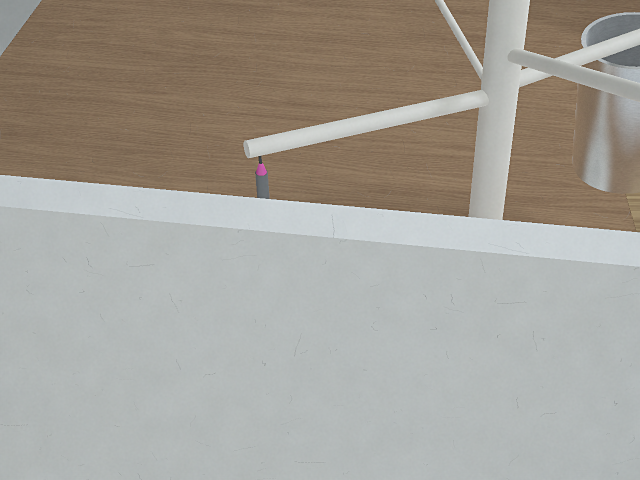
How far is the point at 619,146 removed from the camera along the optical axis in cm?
73.0

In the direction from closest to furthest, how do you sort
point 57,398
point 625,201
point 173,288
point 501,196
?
point 173,288
point 57,398
point 501,196
point 625,201

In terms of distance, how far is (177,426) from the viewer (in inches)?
20.02

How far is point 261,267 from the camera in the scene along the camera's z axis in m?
0.425

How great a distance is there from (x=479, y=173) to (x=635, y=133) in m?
0.115

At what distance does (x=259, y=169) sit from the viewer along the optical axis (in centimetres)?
62.8

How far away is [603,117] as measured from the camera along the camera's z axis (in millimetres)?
721

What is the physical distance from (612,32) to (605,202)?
0.599 feet

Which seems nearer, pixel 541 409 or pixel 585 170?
pixel 541 409

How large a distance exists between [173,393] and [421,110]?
0.849ft

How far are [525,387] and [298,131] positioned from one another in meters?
0.242

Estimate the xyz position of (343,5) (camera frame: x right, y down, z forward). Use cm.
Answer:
(2.6, -25.9, 114.0)

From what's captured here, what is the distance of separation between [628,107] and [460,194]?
21.2 cm

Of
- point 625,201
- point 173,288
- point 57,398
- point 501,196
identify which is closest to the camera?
point 173,288

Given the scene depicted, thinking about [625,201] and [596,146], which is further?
[625,201]

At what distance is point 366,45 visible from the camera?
3.531 feet

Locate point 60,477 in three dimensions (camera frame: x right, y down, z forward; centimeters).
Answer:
(-14.0, 12.9, 55.7)

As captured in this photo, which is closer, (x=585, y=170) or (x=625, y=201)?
(x=585, y=170)

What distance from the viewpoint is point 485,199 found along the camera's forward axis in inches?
28.32

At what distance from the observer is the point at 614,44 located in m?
0.686

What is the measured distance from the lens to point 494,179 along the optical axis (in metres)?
0.707

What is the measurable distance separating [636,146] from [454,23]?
0.515 ft

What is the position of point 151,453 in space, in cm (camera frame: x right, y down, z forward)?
(-8.6, 10.9, 52.8)
